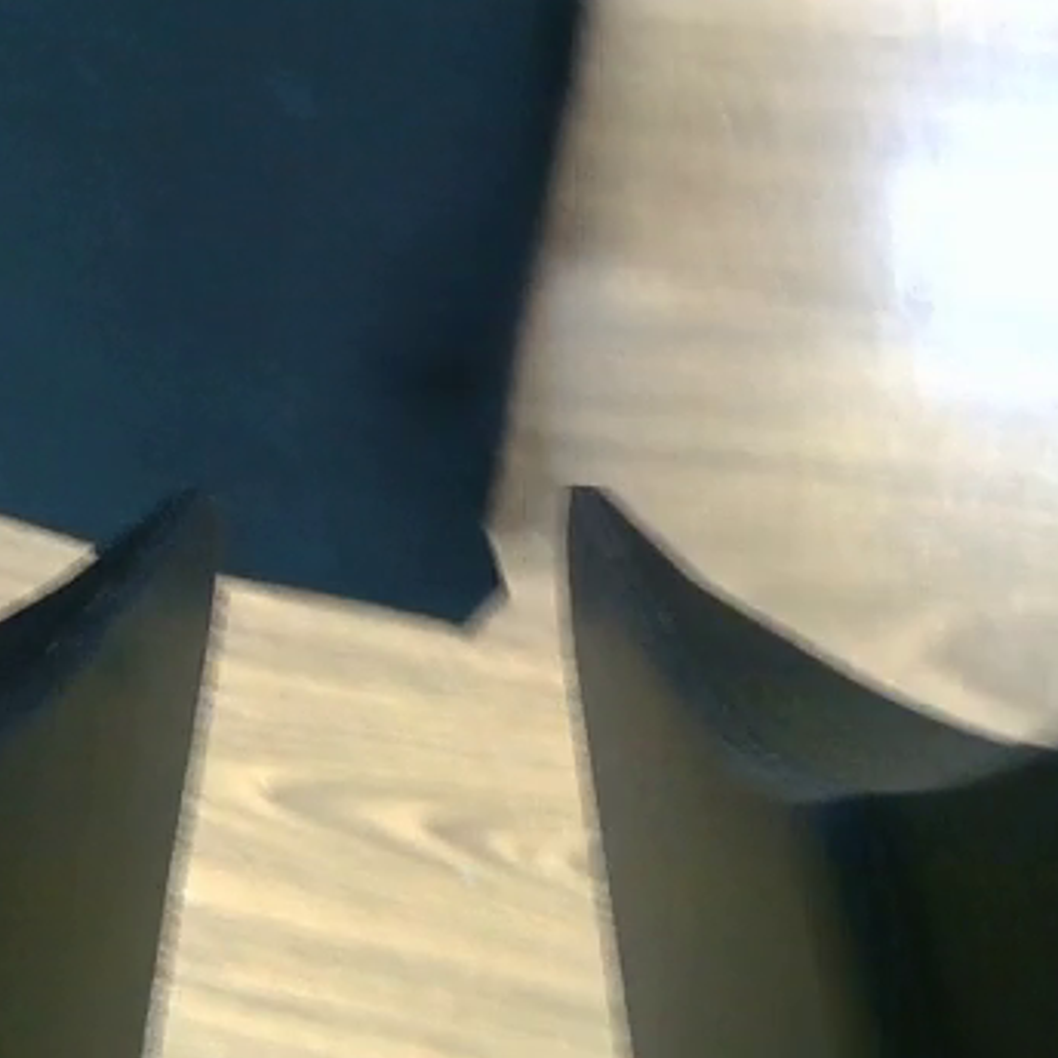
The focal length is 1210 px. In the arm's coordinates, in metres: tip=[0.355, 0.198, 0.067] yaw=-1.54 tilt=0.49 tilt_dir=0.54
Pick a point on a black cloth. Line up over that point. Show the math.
Black cloth: at (7, 32)
Spot straight below the gripper: (474, 347)
Error right in the image ≈ -0.074 m
Error up in the image ≈ 0.047 m
Image right, in the arm's axes = (cos(yaw), sin(yaw)) = (cos(-1.54), sin(-1.54)) = (0.031, -1.000)
Image up, in the arm's axes = (-sin(yaw), cos(yaw)) = (1.000, 0.031)
Move = error right × image right + error up × image up = -0.074 × (0.031, -1.000) + 0.047 × (1.000, 0.031) = (0.045, 0.075) m
Goal = tip + move = (0.355, 0.198) + (0.045, 0.075) = (0.400, 0.273) m
Distance to move = √(0.045² + 0.075²) = 0.087 m
Lined up already (within 0.02 m)? 0.087 ≥ 0.02, so no
